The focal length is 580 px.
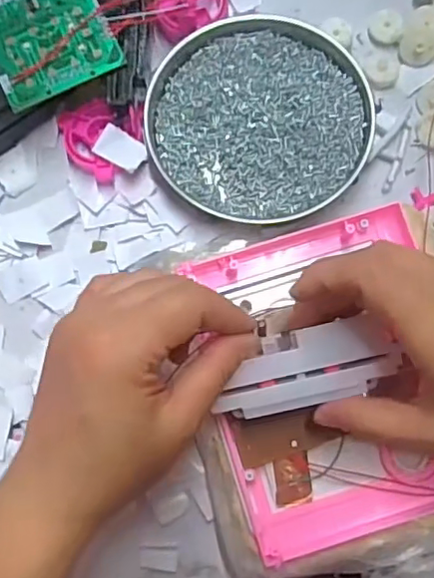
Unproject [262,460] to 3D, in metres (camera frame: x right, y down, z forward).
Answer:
(0.024, 0.092, 0.305)

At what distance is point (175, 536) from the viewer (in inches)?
13.00

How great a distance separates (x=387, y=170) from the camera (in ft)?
1.216

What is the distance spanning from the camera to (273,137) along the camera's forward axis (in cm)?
36.9

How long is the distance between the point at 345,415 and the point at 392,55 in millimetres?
249

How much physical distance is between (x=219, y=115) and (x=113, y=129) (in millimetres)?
68

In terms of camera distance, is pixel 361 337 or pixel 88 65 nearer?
pixel 361 337

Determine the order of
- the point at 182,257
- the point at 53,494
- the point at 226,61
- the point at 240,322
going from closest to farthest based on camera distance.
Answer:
the point at 53,494, the point at 240,322, the point at 182,257, the point at 226,61

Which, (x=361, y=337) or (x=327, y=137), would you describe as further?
(x=327, y=137)

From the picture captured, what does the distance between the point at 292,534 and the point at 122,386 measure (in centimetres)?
14.3

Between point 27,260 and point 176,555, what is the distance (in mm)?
198

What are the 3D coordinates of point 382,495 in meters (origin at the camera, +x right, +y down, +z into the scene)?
(0.089, 0.111, 0.307)

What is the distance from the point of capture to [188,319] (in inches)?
9.40

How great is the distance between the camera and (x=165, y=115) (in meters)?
0.371

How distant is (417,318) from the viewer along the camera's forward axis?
226 millimetres

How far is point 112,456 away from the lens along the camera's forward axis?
0.227m

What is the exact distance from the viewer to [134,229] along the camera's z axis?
36.0cm

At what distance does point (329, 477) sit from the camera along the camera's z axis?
312 mm

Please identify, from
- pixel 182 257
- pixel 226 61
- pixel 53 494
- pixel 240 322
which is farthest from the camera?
pixel 226 61

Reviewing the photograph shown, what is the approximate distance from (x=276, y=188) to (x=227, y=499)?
187mm

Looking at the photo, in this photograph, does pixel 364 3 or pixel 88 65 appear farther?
pixel 364 3

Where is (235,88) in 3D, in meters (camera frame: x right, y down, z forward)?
(0.012, -0.128, 0.374)
